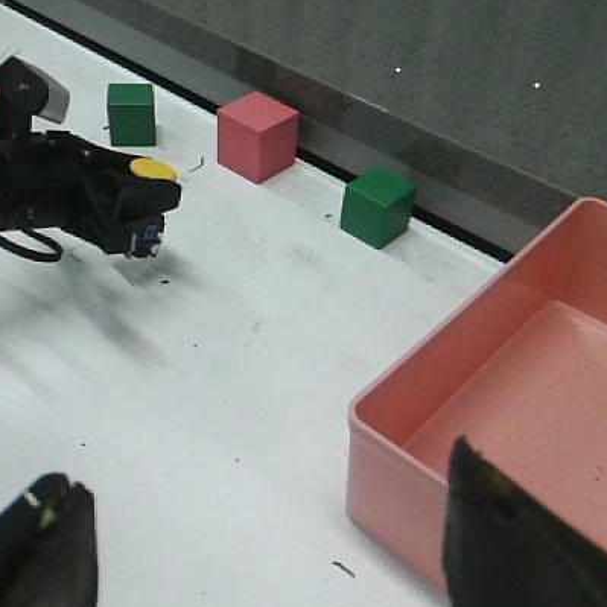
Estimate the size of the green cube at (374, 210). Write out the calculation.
Real span ≈ 6.5 cm
Endpoints: (361, 239), (391, 174)
Span in pixels = √((391 - 361)² + (239 - 174)²) = 72 px
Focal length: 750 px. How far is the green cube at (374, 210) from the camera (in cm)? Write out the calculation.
Distance from the camera = focal length · real span / span in pixels = 750 · 6.5 / 72 = 67.7 cm
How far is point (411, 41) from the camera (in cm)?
80.5
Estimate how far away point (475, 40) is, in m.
0.814
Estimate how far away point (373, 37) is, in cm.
81.1
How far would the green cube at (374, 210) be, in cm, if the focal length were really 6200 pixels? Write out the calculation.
Distance from the camera = focal length · real span / span in pixels = 6200 · 6.5 / 72 = 559.7 cm
